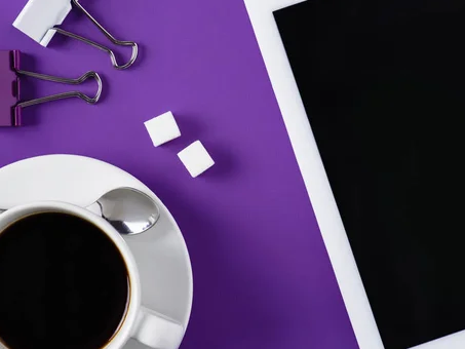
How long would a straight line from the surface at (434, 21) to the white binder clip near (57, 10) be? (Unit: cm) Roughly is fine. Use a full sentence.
The direct distance between the surface at (434, 21) and the white binder clip near (57, 10) works out to 20 cm.
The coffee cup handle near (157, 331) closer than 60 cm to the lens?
Yes
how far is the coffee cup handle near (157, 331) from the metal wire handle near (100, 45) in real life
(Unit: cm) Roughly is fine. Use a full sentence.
The real-world distance between the metal wire handle near (100, 45) and the coffee cup handle near (157, 331) is approximately 17 cm.
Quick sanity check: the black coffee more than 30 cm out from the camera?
Yes
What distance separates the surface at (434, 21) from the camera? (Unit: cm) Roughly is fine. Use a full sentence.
The estimated depth of the surface at (434, 21) from the camera is 51 cm.
